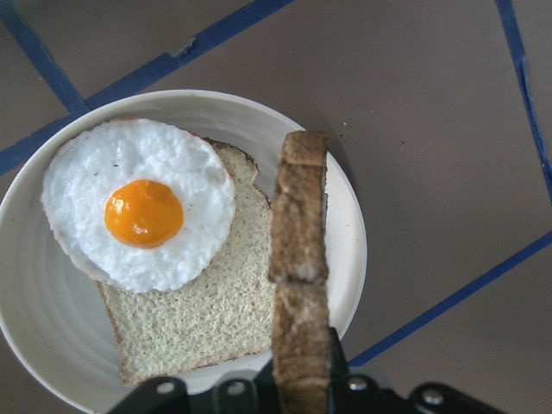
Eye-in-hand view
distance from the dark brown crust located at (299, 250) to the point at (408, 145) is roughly 16.8 cm
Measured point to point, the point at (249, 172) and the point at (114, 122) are 7.1 cm apart.
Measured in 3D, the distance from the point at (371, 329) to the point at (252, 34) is 20.9 cm.
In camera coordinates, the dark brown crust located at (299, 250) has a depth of 10.9 cm.
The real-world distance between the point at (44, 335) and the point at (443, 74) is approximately 27.3 cm.
